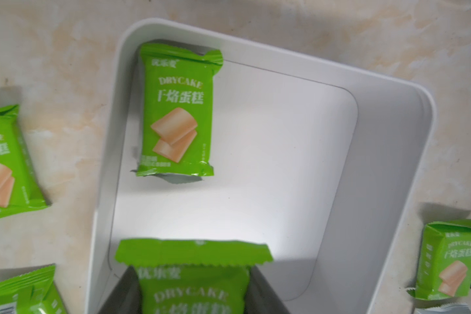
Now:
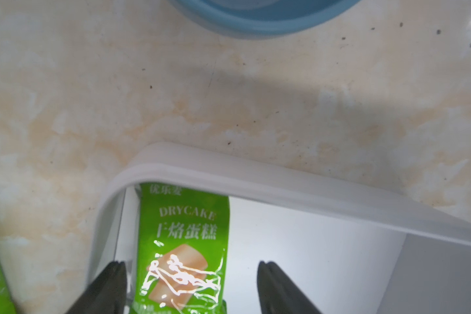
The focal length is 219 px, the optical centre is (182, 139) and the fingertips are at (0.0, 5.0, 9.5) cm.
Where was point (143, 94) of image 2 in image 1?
[144, 7]
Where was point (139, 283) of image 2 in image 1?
[145, 139]
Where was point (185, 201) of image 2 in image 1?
[179, 73]
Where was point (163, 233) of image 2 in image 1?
[162, 98]
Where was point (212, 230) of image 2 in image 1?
[200, 96]
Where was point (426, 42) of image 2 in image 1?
out of view
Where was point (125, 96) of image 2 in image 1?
[129, 8]
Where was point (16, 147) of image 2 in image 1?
[41, 51]
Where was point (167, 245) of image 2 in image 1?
[165, 108]
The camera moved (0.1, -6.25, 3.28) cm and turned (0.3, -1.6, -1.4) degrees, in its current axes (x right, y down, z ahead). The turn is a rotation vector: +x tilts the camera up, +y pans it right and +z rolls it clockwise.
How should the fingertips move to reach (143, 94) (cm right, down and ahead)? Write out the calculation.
In image 1: (144, 7)
Lens distortion: small, but non-square pixels can throw off triangulation
Estimated depth ~ 11.9 cm
Right of the camera = (x - centre x) * depth / focal length = (143 - 182) * 11.9 / 219 = -2.1 cm
Down from the camera = (y - centre y) * depth / focal length = (94 - 139) * 11.9 / 219 = -2.4 cm
From the fingertips = (right, down, depth) - fingertips = (-2.1, -2.4, 11.9) - (0.0, 5.0, 9.5) = (-2.1, -7.4, 2.4) cm
Is that point where the fingertips would close? no
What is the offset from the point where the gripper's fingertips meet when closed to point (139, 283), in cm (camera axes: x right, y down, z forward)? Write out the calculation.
In image 1: (145, 139)
Lens distortion: small
Without the rotation = (145, 139) rotated by (-0.3, 1.6, 1.4) degrees = (151, 139)
Disparity in y = 139 - 283 = -144 px
Pixels from centre = 139 - 139 = 0 px
Depth = (focal length * move down - pixels from centre * move ahead) / disparity = (219 * (-6.25) - 0 * 3.28) / (-144) = (-1368.75 - 0) / (-144) = -1368.75 / (-144) = 9.5 cm
Right of the camera ~ -1.9 cm
Down from the camera ~ 5.8 cm
From the fingertips = (right, down, depth) - fingertips = (-1.9, 5.8, 9.5) - (0.0, 5.0, 9.5) = (-1.9, 0.8, 0.0) cm
Is that point where the fingertips would close? yes
